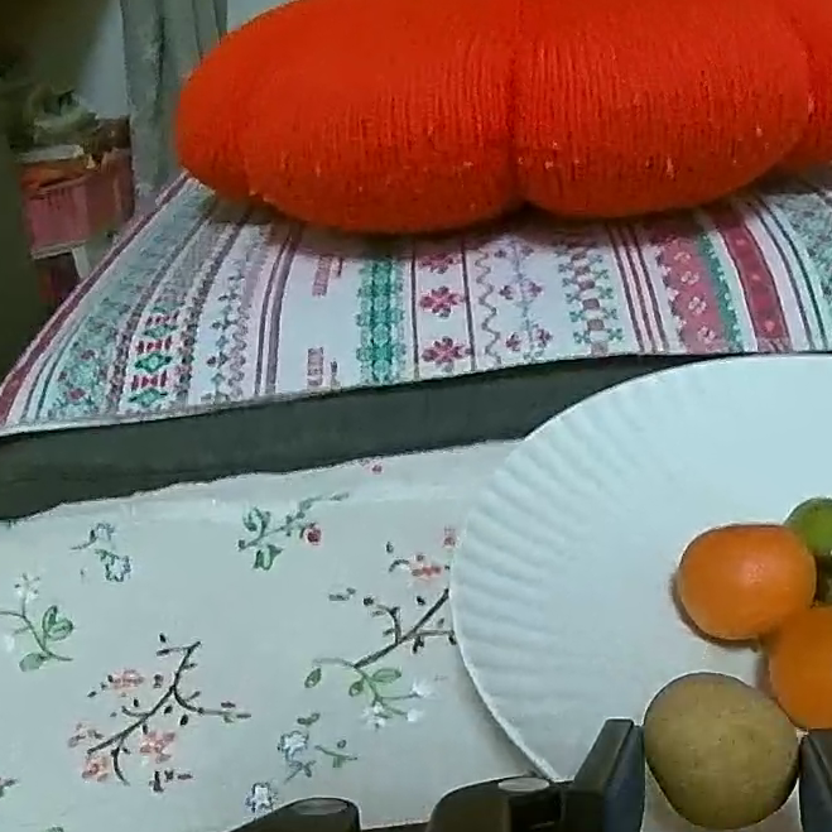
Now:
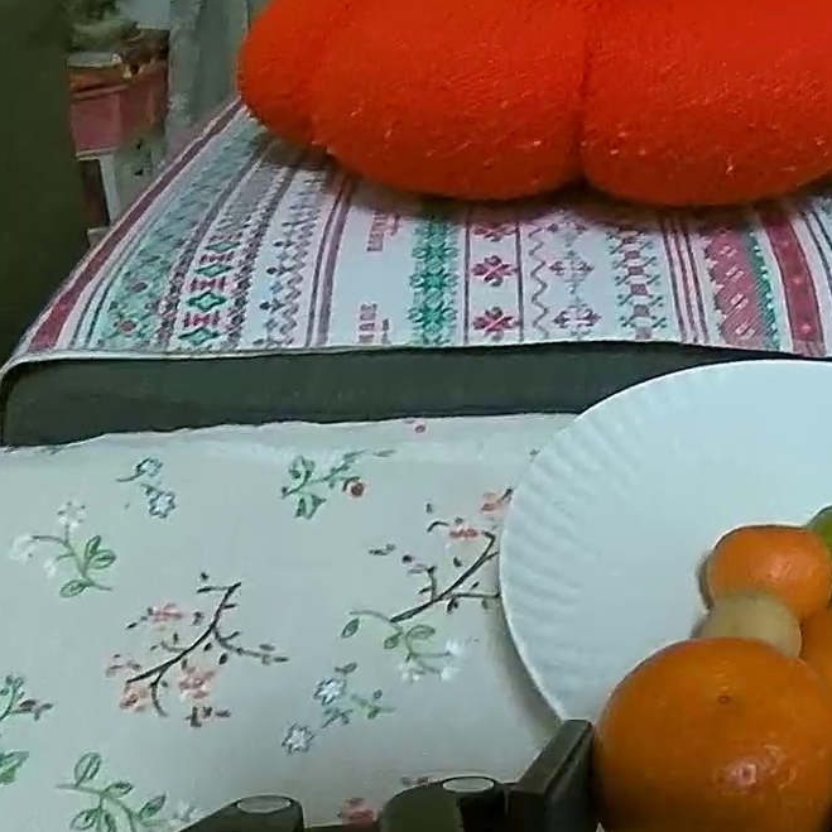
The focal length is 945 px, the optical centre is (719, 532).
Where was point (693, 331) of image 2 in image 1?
[651, 340]
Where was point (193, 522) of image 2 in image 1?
[150, 584]
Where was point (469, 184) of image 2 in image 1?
[405, 217]
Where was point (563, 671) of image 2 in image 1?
[530, 702]
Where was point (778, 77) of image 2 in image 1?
[710, 70]
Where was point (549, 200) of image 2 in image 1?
[495, 226]
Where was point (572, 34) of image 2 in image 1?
[495, 51]
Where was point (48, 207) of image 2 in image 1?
[3, 291]
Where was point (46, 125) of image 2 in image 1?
out of view
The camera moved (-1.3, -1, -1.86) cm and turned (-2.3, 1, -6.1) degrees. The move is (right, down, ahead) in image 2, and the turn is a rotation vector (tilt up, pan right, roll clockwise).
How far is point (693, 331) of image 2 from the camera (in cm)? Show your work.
Same point in image 1: (651, 340)
Lens distortion: small
Without the rotation = (651, 340) rotated by (2.3, -1, 6.1) degrees = (657, 293)
Shift in y = 293 - 331 = -38 px
Pixels from centre = 293 - 532 = -239 px
Depth = (focal length · move down - pixels from centre · move ahead) / shift = (945 · (-1) - (-239) · (-1.86)) / (-38) = (-945 - 444.54) / (-38) = -1389.54 / (-38) = 36.6 cm
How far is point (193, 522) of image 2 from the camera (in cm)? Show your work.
Same point in image 1: (150, 584)
Lens distortion: too large to triangulate
Depth by eye ≈ 27.7 cm
